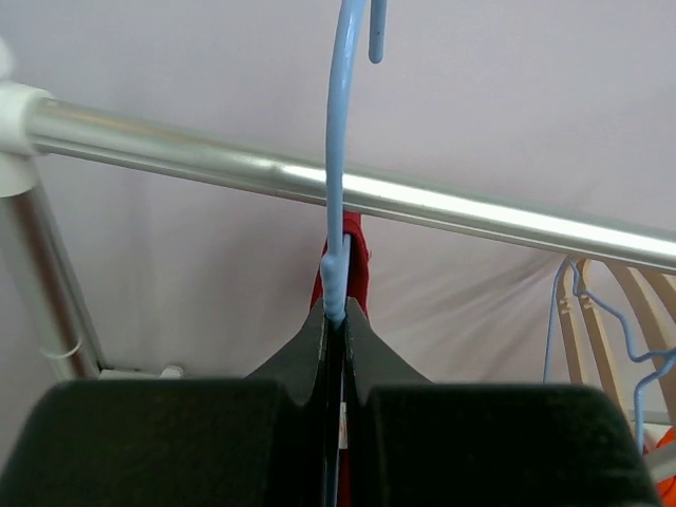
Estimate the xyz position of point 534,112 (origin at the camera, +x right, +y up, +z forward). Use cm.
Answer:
(17.3, 12.9, 36.7)

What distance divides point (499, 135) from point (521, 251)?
0.165 metres

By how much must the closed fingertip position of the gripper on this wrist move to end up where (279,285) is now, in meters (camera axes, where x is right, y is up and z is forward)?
(-0.076, -0.018, 0.368)

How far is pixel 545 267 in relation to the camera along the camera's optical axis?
0.510 meters

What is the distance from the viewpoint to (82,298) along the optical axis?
528 mm

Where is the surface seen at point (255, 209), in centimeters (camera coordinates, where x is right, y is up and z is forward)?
(-9.1, 5.0, 43.4)

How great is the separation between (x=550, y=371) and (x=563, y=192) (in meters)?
0.382

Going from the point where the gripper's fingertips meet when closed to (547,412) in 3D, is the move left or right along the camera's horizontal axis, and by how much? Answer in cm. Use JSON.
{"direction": "right", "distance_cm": 1.8}

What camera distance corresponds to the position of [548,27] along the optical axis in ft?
1.049

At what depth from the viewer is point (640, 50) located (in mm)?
334

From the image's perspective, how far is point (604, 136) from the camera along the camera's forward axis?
38.6 cm

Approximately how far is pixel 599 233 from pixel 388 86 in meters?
0.229

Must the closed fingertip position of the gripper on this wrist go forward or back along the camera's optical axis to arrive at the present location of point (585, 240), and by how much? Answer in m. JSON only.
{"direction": "forward", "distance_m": 0.026}

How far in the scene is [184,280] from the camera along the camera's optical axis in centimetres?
50.8

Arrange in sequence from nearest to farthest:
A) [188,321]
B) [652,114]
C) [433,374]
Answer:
[652,114] < [188,321] < [433,374]

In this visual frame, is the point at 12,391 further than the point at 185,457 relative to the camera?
Yes

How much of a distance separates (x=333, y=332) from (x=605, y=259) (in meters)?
0.143

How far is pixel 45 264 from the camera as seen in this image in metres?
0.206

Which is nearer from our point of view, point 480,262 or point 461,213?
point 461,213

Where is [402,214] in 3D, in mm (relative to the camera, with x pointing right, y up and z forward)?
(25, 17, 168)

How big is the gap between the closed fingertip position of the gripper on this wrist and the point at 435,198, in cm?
5.9

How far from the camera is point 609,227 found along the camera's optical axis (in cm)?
17.7

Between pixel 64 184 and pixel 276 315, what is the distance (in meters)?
0.285

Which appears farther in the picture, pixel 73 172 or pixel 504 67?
pixel 73 172

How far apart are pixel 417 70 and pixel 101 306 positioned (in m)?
0.481

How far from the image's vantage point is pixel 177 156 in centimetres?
15.0

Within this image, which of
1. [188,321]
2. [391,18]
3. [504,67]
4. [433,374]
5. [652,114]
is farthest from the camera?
[433,374]
